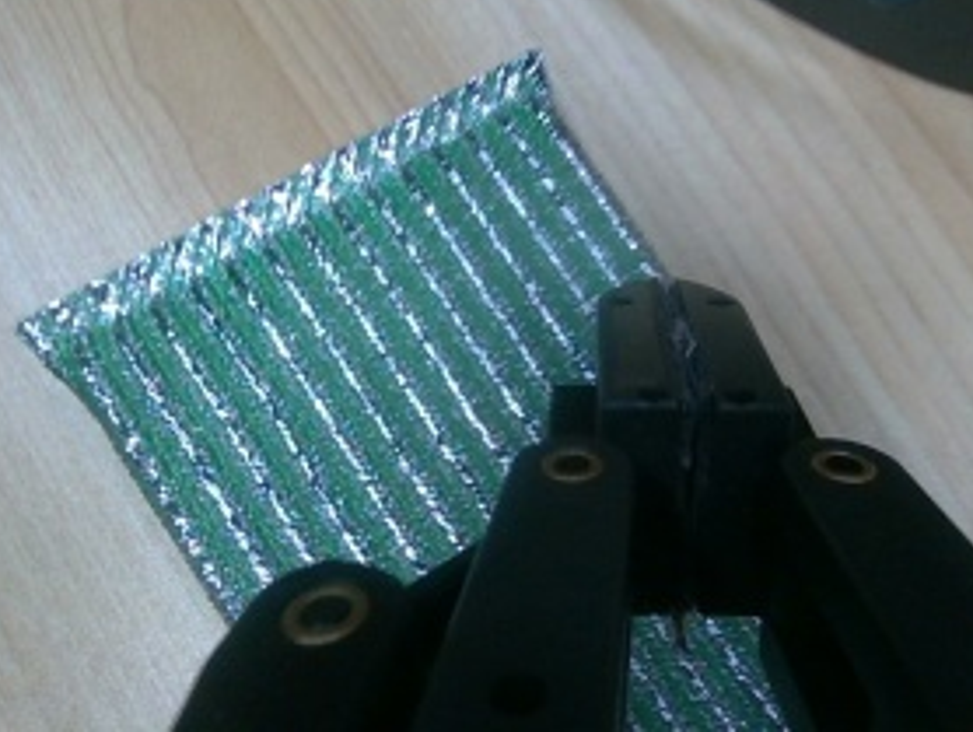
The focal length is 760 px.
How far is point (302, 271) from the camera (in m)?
0.12
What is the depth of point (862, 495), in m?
0.07
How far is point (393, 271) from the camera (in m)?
0.12
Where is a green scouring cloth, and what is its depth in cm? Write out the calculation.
Pixel: (316, 358)
Opposite edges: (146, 487), (628, 224)
Apparent span = sqrt((628 - 146)^2 + (487 - 224)^2) = 549 px
True span: about 8.8 cm
Distance from the camera = focal length * true span / apparent span = 760 * 8.8 / 549 = 12.2 cm
